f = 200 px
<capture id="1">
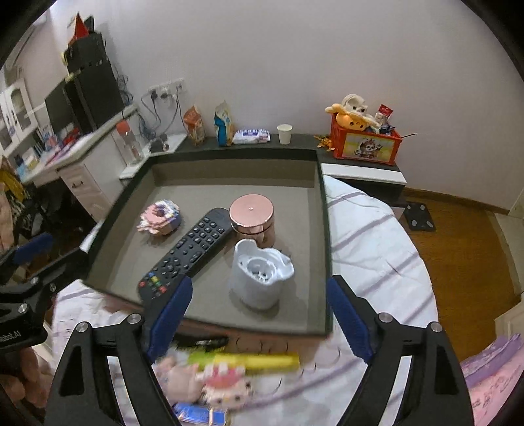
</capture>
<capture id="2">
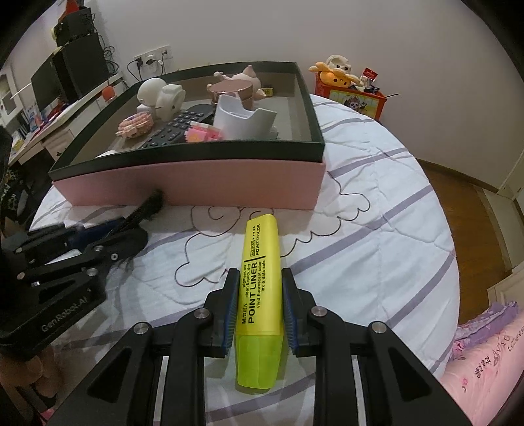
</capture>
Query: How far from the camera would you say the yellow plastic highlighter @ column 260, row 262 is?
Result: Around 111 mm.
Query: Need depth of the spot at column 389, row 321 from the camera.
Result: Around 100 mm.
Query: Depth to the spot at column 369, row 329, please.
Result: Around 64 mm.
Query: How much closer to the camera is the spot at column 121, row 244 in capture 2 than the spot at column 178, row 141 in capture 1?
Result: 917 mm.
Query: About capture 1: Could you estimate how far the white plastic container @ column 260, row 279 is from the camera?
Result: Around 165 mm.
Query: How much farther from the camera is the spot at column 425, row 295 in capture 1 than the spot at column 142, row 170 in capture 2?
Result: 43 mm.
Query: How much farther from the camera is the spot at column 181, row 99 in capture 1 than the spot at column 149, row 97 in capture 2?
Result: 720 mm.
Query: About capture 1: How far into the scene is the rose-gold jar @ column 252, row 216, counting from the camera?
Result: Around 198 mm.
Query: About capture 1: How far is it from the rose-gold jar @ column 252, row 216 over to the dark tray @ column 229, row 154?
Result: Around 136 mm.
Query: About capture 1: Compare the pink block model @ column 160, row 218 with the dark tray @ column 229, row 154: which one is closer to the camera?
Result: The pink block model.
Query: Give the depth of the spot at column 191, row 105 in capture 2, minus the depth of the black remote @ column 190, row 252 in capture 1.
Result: 40 mm.
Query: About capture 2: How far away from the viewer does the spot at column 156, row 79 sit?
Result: Around 199 mm.
